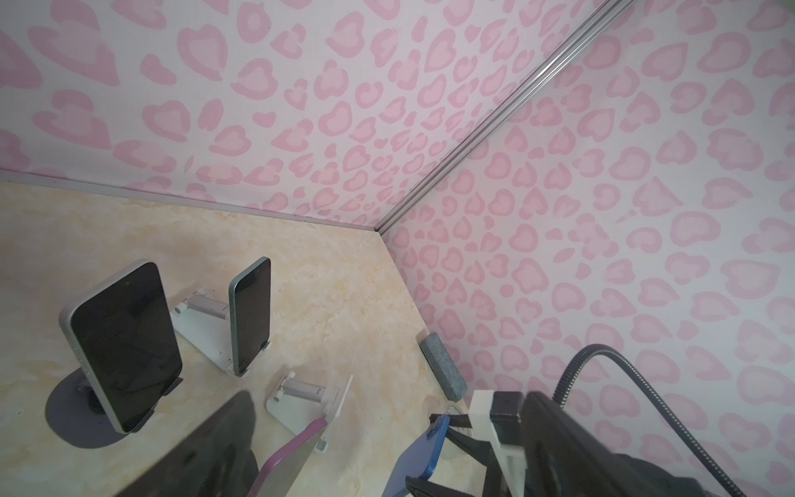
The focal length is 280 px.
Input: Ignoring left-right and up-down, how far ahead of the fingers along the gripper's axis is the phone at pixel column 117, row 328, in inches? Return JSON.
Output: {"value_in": 4.2}
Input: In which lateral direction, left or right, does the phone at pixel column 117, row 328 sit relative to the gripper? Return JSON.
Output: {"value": "left"}
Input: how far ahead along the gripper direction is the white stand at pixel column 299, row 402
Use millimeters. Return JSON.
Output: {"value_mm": 220}
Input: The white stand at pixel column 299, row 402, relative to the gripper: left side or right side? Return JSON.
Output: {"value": "left"}
